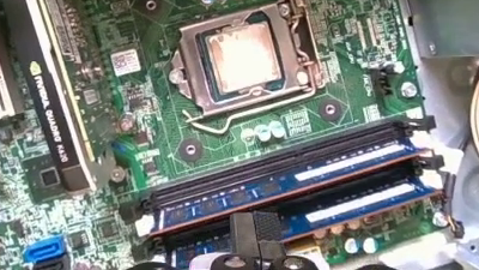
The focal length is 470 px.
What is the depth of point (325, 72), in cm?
24.6
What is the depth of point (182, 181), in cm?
23.8
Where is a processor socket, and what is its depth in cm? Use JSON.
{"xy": [242, 59], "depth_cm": 23.6}
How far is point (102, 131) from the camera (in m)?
0.190
